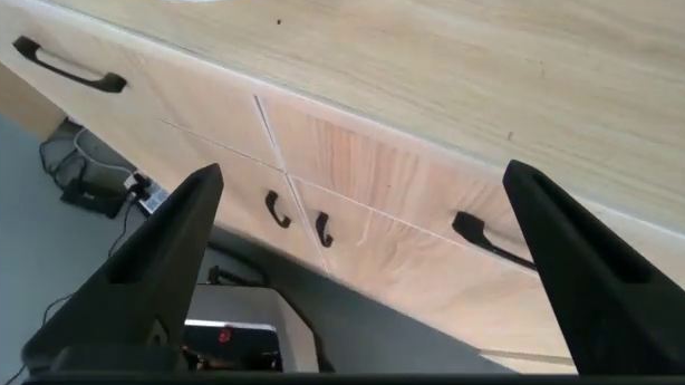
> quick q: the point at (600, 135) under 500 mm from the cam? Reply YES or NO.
YES
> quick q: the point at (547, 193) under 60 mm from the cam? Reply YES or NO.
NO
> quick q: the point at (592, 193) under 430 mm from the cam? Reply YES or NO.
YES
